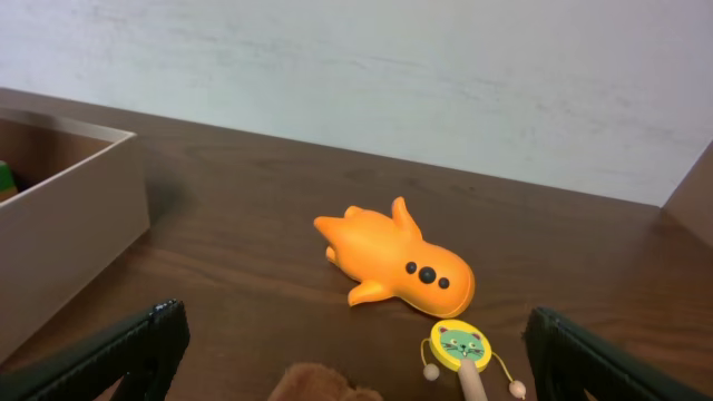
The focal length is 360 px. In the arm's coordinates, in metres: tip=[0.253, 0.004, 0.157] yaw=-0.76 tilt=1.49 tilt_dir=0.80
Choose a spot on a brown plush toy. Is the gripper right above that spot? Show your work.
Brown plush toy: at (310, 383)
Where the gripper would land: below the image
Error right in the image ≈ -0.012 m
Error up in the image ≈ 0.055 m
Image right, in the arm's axes = (cos(yaw), sin(yaw)) = (cos(-0.76), sin(-0.76)) = (0.725, -0.689)
Image up, in the arm's axes = (-sin(yaw), cos(yaw)) = (0.689, 0.725)
Move = error right × image right + error up × image up = -0.012 × (0.725, -0.689) + 0.055 × (0.689, 0.725) = (0.029, 0.048) m
Goal = tip + move = (0.253, 0.004) + (0.029, 0.048) = (0.282, 0.052) m
Distance to move = √(0.029² + 0.048²) = 0.056 m
Lined up (within 0.02 m)? 0.056 ≥ 0.02, so no
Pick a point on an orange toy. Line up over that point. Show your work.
Orange toy: at (404, 267)
Where the gripper would land: below the image
Error right in the image ≈ 0.055 m
Error up in the image ≈ 0.172 m
Image right, in the arm's axes = (cos(yaw), sin(yaw)) = (cos(-0.76), sin(-0.76)) = (0.725, -0.689)
Image up, in the arm's axes = (-sin(yaw), cos(yaw)) = (0.689, 0.725)
Move = error right × image right + error up × image up = 0.055 × (0.725, -0.689) + 0.172 × (0.689, 0.725) = (0.158, 0.087) m
Goal = tip + move = (0.253, 0.004) + (0.158, 0.087) = (0.411, 0.091) m
Distance to move = √(0.158² + 0.087²) = 0.180 m
Lined up to begin with (within 0.02 m)? 0.180 ≥ 0.02, so no
